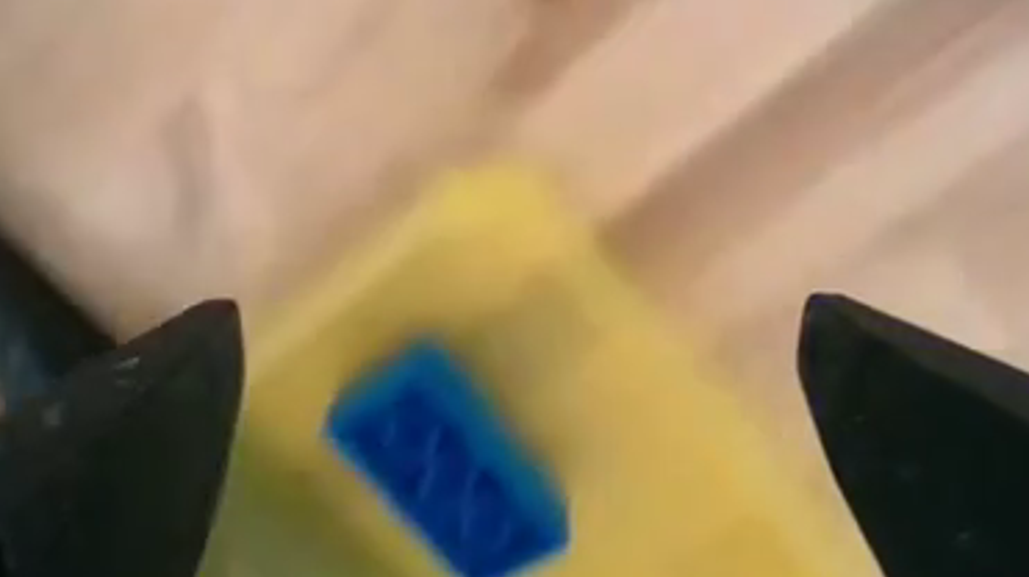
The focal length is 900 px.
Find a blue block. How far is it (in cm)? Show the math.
Pixel: (417, 431)
Edge pixels: (372, 374), (525, 567)
Size in the image = √((525 − 372)² + (567 − 374)²) = 246 px
Physical size ≈ 6.5 cm
Distance = focal length × physical size / size in the image = 900 × 6.5 / 246 = 23.8 cm
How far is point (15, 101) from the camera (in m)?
0.23
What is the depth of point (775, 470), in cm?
25.4
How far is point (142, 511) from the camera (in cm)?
8.0
